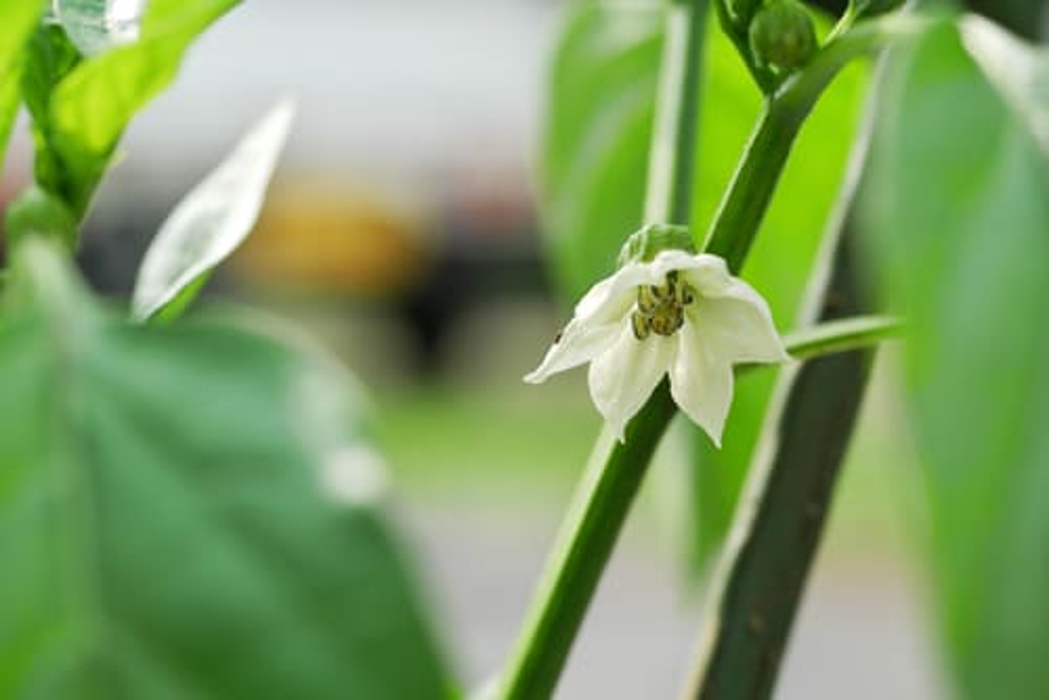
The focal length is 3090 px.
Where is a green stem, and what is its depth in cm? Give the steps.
Pixel: (779, 145)
Opposite edges: (714, 254), (867, 24)
Size in pixels = √((867 - 714)² + (254 - 24)²) = 276 px
Real size ≈ 2.3 cm
Distance from the camera = focal length · real size / size in pixels = 3090 · 2.3 / 276 = 25.7 cm
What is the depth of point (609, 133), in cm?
39.7
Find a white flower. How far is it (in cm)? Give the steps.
Pixel: (666, 338)
Opposite edges: (525, 378), (771, 319)
Size in pixels = √((771 - 525)² + (378 - 319)²) = 253 px
Real size ≈ 2.3 cm
Distance from the camera = focal length · real size / size in pixels = 3090 · 2.3 / 253 = 28.1 cm
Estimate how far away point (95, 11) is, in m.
0.262
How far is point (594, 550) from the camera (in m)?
0.260
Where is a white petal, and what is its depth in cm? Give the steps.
Pixel: (701, 384)
Opposite edges: (684, 325), (718, 445)
Size in pixels = √((718 - 684)² + (445 - 325)²) = 125 px
Real size ≈ 1.1 cm
Distance from the camera = focal length · real size / size in pixels = 3090 · 1.1 / 125 = 27.2 cm
